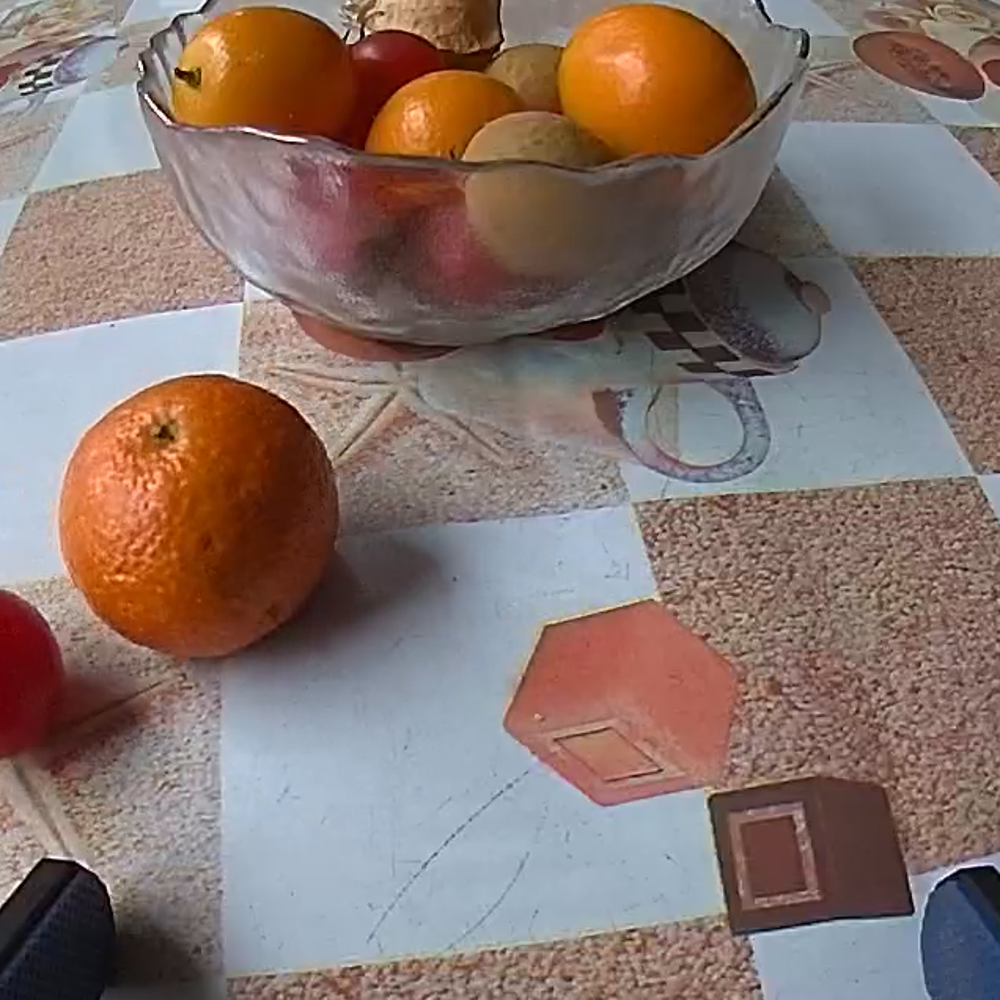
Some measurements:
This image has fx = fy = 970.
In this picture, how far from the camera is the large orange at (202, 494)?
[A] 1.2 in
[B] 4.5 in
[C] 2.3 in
B
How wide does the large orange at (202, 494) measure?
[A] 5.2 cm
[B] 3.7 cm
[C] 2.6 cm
B
